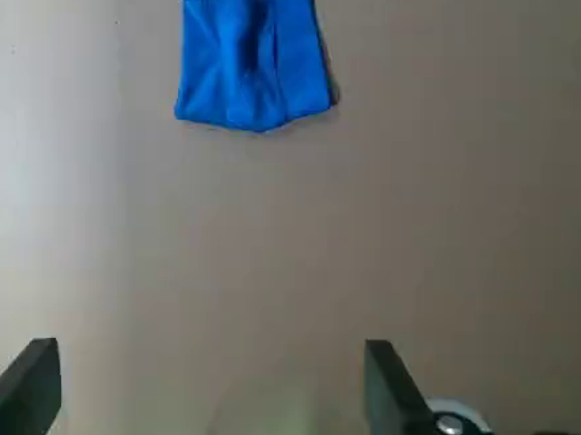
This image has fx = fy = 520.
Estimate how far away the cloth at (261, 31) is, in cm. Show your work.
Real span ≈ 13.6 cm
Edges: (184, 43), (315, 23)
Span in pixels = √((315 - 184)² + (43 - 23)²) = 133 px
Distance from the camera = focal length · real span / span in pixels = 520 · 13.6 / 133 = 53.2 cm
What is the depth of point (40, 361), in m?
0.13
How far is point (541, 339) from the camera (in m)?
0.63
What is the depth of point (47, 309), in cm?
61.6
